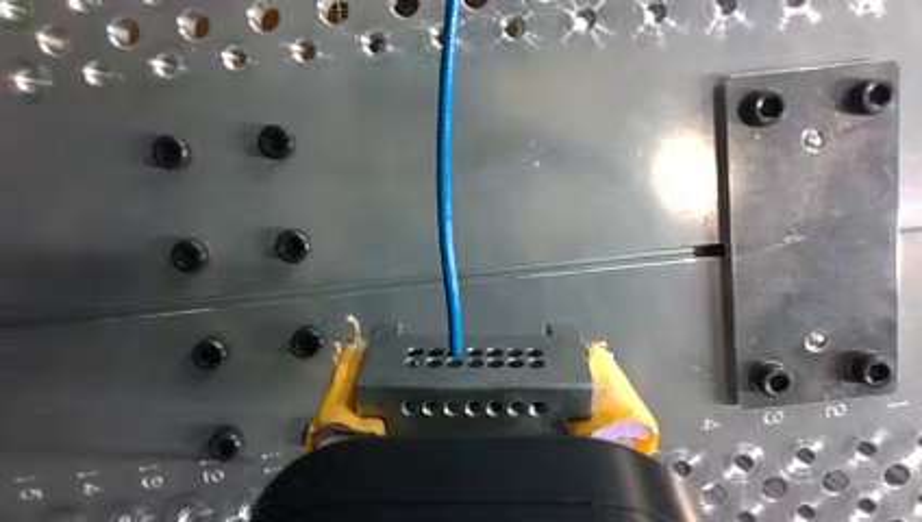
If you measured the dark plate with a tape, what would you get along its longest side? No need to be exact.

Around 0.10 m, longest side.

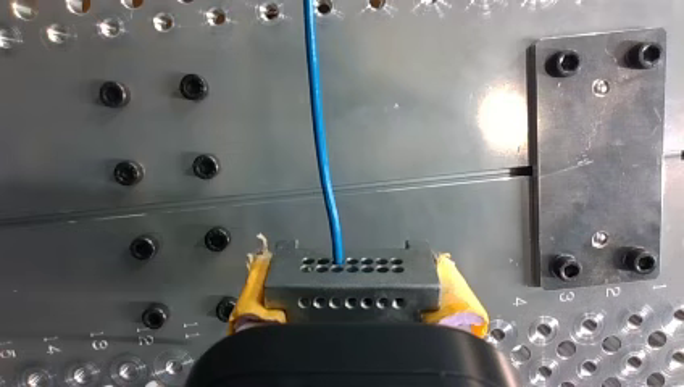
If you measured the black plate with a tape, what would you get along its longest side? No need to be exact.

Around 0.10 m, longest side.

